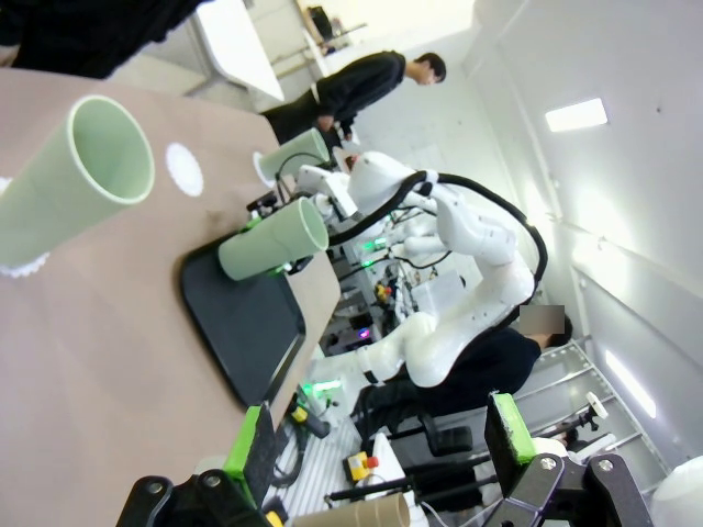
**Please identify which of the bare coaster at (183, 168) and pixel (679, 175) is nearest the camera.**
bare coaster at (183, 168)

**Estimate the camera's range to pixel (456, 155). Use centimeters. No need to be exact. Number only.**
498

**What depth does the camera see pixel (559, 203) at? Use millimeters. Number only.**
3957

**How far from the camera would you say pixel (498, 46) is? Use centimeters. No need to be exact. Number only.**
377

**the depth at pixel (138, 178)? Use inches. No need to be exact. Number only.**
11

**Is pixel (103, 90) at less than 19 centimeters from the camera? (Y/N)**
N.

